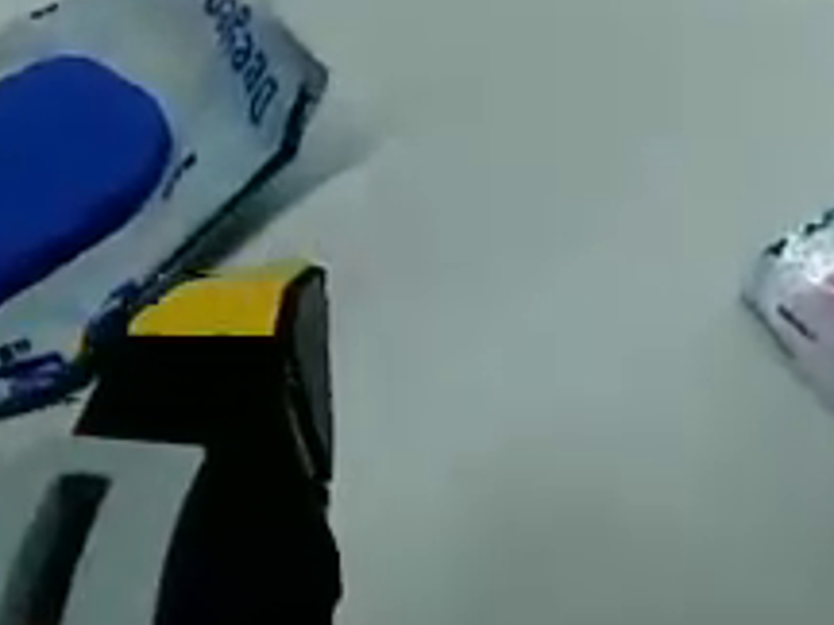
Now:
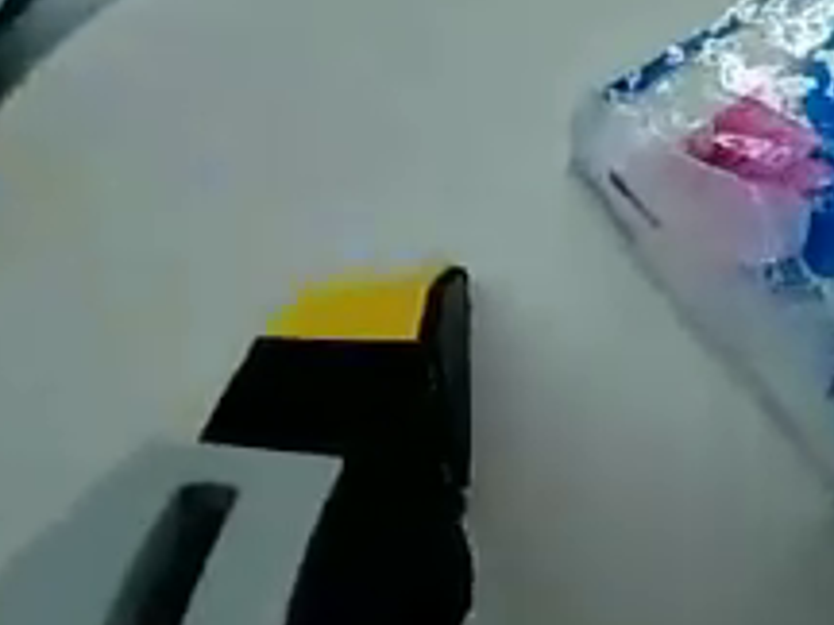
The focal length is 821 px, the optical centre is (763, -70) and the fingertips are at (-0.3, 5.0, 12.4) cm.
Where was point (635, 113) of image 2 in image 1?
[792, 261]
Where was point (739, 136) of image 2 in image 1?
out of view
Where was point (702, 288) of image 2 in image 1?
out of view
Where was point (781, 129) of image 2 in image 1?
out of view
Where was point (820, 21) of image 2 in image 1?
out of view
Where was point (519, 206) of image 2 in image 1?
[704, 330]
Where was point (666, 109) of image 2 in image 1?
[812, 257]
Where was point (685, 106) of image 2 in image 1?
[827, 254]
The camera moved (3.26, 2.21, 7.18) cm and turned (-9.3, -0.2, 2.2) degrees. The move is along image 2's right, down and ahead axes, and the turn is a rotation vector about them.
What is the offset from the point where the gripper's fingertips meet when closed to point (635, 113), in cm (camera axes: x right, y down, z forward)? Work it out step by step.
In image 1: (792, 261)
Lens distortion: large, but it has little effect on this depth
Without the rotation = (792, 261) rotated by (9.3, 0.2, -2.2) degrees = (803, 113)
Shift in x = 803 - 635 = 168 px
Pixels from centre = 803 - 763 = 40 px
Depth = (focal length × move right - pixels from centre × move ahead) / shift = (821 × 3.26 - 40 × 7.18) / 168 = (2676.46 - 287.2) / 168 = 2389.26 / 168 = 14.2 cm
Right of the camera ≈ -2.3 cm
Down from the camera ≈ 3.3 cm
Offset = (right, down, depth) - fingertips = (-2.3, 3.3, 14.2) - (-0.3, 5.0, 12.4) = (-2.0, -1.7, 1.8) cm
If I closed now, would that point be between the fingertips? no
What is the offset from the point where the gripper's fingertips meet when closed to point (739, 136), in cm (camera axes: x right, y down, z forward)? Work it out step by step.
In image 1: out of view, so can't triangulate
Depth ≈ 13.8 cm
Right of the camera = (x - centre x) × depth / focal length = (739 - 763) × 13.8 / 821 = -0.4 cm
Down from the camera = (y - centre y) × depth / focal length = (136 - (-70)) × 13.8 / 821 = 3.5 cm
Offset = (right, down, depth) - fingertips = (-0.4, 3.5, 13.8) - (-0.3, 5.0, 12.4) = (-0.1, -1.5, 1.4) cm
If I closed now, would that point be between the fingertips? maybe
